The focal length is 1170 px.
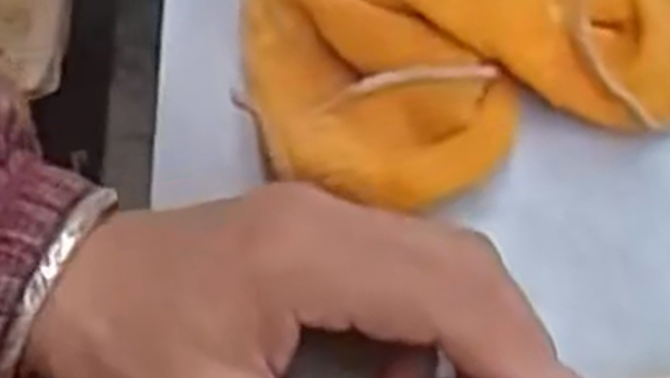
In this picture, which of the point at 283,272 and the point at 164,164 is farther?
the point at 164,164

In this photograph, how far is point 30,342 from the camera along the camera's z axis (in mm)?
297

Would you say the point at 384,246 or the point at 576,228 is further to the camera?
the point at 576,228

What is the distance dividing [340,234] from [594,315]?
0.097 metres

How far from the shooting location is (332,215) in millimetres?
291

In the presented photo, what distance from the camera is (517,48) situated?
34.2cm

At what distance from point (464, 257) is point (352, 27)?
0.298 ft

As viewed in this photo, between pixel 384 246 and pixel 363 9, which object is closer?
pixel 384 246

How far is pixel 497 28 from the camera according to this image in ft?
1.119

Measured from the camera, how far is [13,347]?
296 mm

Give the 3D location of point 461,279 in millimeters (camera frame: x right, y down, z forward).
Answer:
(31, 22, 290)

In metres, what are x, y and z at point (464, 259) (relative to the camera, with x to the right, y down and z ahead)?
(0.033, 0.018, 0.294)

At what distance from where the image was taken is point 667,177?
1.147 ft

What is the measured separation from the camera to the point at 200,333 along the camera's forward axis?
0.281 meters

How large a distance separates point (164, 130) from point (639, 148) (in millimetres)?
147

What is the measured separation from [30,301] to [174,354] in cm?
4.0

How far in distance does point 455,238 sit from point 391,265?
2.2cm

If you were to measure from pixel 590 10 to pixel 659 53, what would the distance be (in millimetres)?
25

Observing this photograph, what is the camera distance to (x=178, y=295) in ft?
0.920

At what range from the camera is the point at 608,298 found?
0.342 meters

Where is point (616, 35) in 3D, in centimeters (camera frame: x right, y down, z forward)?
(8.8, -4.8, 35.7)
